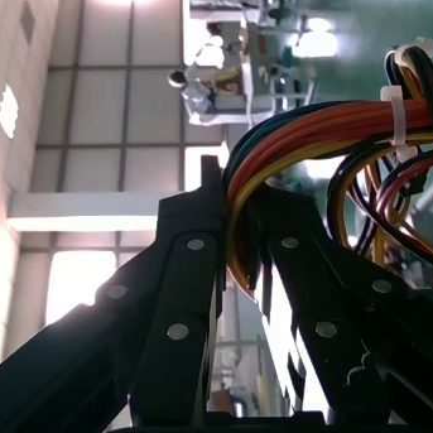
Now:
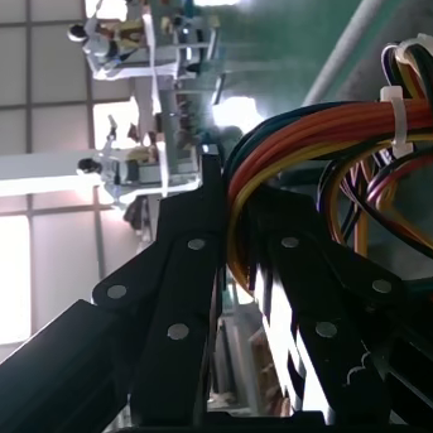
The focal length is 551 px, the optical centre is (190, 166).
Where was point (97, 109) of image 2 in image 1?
[189, 152]
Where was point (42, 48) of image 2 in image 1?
[140, 91]
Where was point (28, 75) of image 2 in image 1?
[125, 116]
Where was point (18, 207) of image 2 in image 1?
[106, 243]
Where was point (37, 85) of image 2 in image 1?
[133, 126]
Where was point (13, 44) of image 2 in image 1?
[113, 86]
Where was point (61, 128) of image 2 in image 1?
[153, 168]
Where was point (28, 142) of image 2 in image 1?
[120, 180]
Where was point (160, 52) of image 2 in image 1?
[257, 100]
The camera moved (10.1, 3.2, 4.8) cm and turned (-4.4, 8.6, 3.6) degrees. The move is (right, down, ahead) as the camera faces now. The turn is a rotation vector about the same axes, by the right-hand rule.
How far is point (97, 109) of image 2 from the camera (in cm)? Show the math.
In image 1: (189, 152)
Lens distortion: small
With the camera's turn undone = (189, 152) rotated by (4.4, -8.6, -3.6) degrees = (103, 112)
Parallax in x = 103 - 97 = 6 px, too small to triangulate
Estimated depth ≈ 857.4 cm
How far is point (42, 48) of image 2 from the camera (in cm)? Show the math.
In image 1: (140, 91)
Lens distortion: small
With the camera's turn undone = (140, 91) rotated by (4.4, -8.6, -3.6) degrees = (47, 51)
Parallax in x = 47 - 42 = 5 px, too small to triangulate
Estimated depth ≈ 897.2 cm
